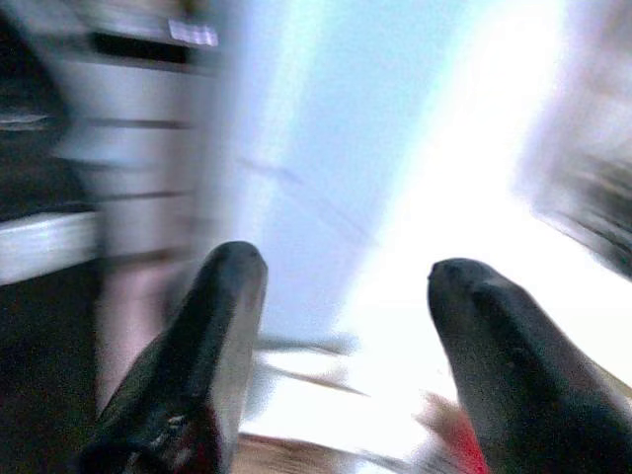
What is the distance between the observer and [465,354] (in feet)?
0.26

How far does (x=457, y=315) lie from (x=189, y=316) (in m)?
0.05

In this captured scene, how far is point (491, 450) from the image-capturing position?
69 mm

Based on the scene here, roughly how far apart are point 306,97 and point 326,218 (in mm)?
70

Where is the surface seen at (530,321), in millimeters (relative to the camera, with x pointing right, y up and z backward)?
(37, -15, -68)

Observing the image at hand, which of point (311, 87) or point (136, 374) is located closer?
point (136, 374)

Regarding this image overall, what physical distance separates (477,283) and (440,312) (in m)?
0.02

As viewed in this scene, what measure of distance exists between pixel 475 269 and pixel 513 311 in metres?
0.02

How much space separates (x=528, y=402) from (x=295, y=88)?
205 millimetres

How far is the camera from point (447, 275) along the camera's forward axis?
9.1 cm

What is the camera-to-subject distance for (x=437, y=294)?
9.5cm

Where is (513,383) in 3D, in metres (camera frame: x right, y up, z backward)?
(0.032, -0.024, -0.063)

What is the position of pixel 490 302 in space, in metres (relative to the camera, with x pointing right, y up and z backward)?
(0.033, -0.013, -0.074)

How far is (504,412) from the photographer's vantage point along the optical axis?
66mm

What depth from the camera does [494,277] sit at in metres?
0.08

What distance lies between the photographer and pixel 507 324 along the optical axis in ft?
0.23

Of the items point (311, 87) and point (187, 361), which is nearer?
point (187, 361)

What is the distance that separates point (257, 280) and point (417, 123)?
0.13 m

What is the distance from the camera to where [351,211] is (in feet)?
0.74

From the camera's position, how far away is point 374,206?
22.0 centimetres
